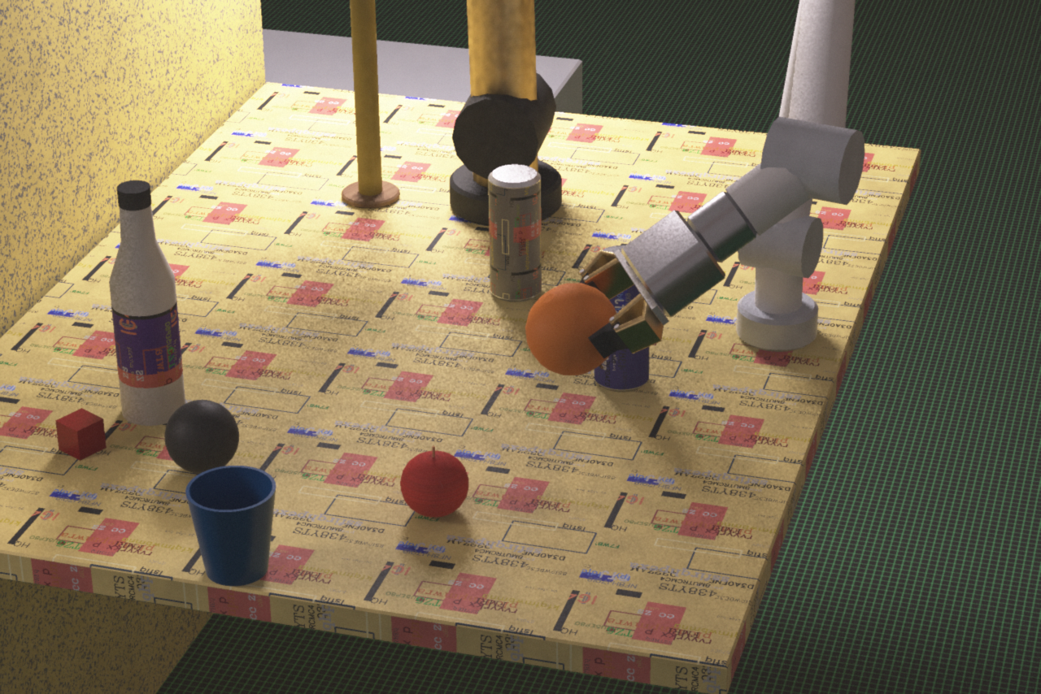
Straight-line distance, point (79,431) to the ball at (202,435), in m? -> roughly 0.13 m
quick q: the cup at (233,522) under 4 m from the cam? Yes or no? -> yes
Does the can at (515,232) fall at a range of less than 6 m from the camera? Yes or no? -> yes
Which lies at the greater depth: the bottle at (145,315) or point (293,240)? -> point (293,240)
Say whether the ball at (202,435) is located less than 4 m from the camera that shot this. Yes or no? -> yes
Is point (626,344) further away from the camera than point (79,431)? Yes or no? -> no
